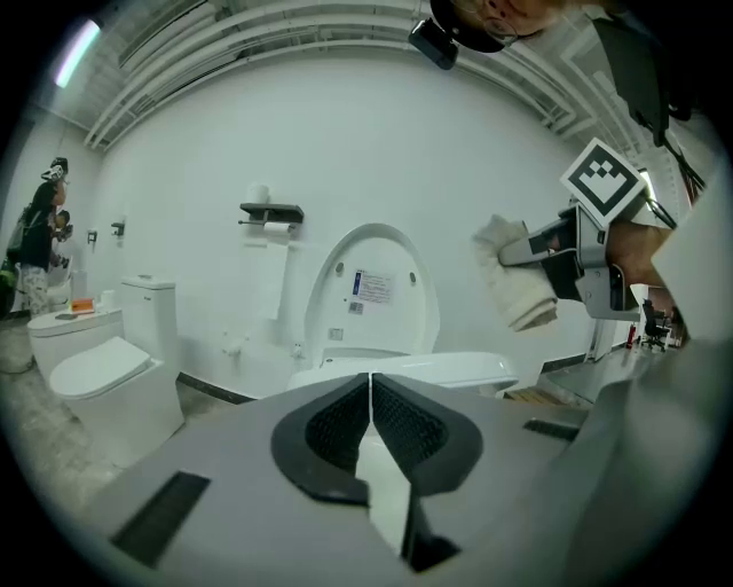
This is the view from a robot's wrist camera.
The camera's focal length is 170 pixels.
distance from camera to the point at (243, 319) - 74.1 centimetres
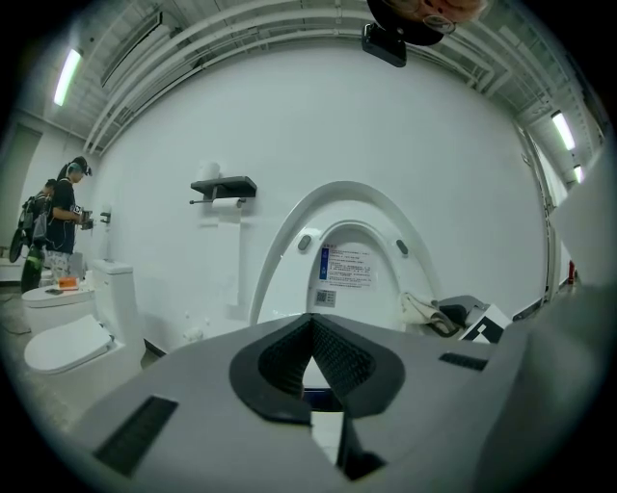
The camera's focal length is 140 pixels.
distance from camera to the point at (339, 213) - 38.5 centimetres
